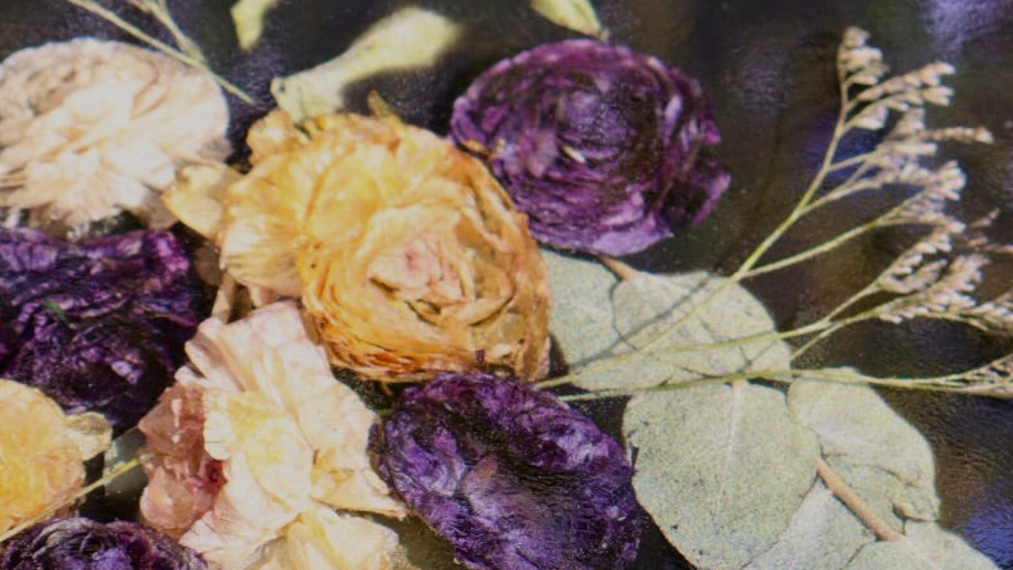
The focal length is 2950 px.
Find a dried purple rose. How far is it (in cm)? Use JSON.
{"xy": [594, 144], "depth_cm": 56.5}
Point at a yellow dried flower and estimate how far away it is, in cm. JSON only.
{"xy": [387, 250], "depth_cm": 53.3}
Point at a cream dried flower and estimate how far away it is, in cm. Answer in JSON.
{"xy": [268, 468], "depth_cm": 51.2}
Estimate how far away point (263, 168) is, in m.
0.546
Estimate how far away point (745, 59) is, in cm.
59.6
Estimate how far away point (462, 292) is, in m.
0.533
